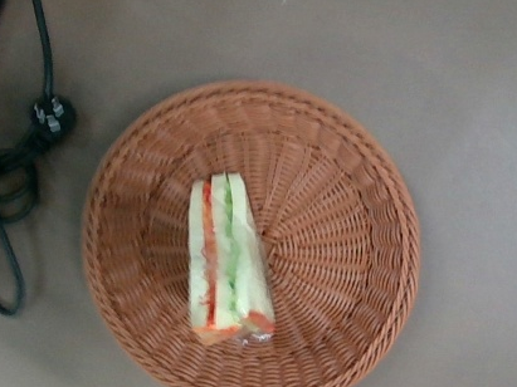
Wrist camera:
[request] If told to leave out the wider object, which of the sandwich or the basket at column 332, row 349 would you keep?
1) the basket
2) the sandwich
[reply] 2
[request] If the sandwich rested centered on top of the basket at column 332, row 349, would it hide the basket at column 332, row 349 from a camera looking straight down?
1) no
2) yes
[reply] 1
